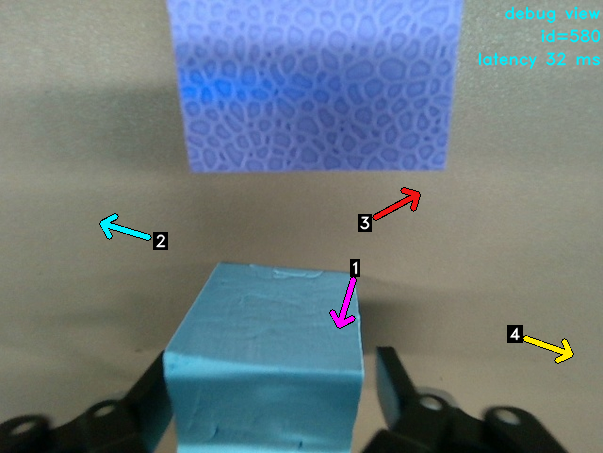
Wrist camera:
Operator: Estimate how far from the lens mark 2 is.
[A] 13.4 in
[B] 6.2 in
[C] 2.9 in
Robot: [B]
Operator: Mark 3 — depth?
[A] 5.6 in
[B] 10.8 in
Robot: [A]
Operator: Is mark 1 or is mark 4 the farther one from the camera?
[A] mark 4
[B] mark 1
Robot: [A]
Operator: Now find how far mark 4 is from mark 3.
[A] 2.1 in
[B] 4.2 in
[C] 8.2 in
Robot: [B]
